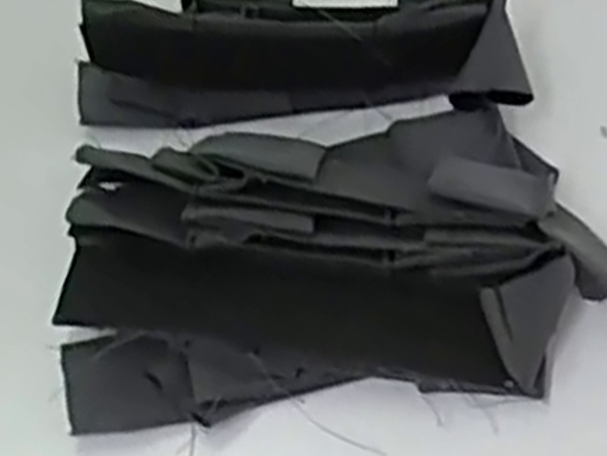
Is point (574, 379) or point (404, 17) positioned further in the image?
point (404, 17)

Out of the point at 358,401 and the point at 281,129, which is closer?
the point at 358,401

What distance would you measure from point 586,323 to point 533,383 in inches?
1.54

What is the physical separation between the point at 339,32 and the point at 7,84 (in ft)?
0.601

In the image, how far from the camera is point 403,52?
0.484 m

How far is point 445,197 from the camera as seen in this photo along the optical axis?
16.96 inches

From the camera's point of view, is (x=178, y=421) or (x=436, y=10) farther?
(x=436, y=10)

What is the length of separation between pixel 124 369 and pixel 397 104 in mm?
187

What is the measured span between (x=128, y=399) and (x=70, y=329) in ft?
0.134

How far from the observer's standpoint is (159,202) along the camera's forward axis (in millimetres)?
442

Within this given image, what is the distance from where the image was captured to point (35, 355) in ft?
1.465

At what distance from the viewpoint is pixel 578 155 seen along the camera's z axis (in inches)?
19.49

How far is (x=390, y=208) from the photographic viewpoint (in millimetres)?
434

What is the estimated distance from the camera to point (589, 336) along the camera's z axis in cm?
44.6

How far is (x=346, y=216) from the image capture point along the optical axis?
43.6cm

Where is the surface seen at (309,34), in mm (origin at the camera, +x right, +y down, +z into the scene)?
(3, -87, 484)

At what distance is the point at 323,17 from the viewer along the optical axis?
48.1 centimetres

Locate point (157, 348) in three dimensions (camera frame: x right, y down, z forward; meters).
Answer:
(-0.057, 0.047, 0.431)

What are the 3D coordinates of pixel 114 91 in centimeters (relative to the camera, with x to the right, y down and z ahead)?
(-9.2, -6.6, 52.8)

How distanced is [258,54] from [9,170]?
13.2cm
